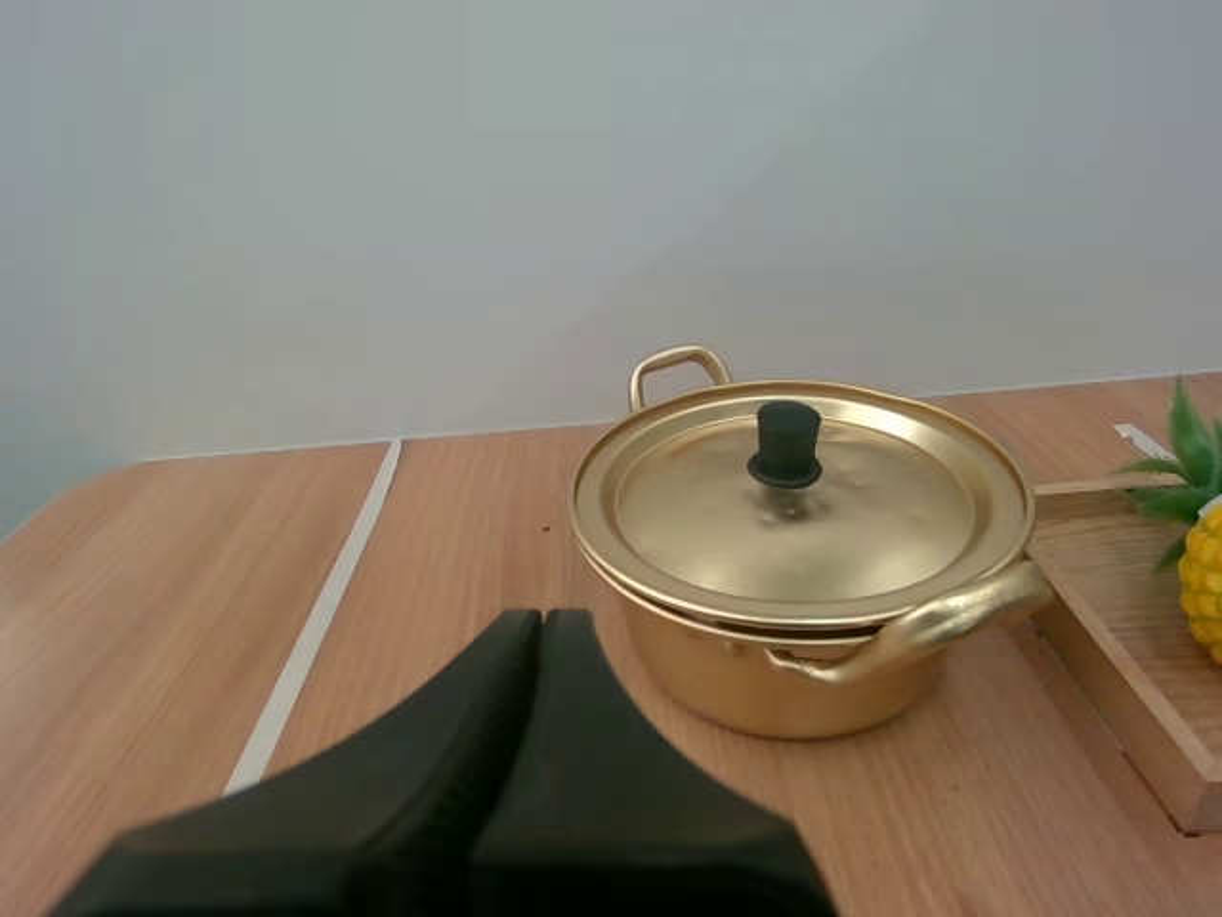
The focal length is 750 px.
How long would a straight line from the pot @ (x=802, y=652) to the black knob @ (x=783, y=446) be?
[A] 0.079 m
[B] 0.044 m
A
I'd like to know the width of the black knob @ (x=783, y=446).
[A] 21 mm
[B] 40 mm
A
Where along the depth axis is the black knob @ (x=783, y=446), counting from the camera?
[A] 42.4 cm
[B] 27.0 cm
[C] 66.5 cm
B
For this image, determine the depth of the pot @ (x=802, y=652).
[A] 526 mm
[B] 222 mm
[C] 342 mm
B
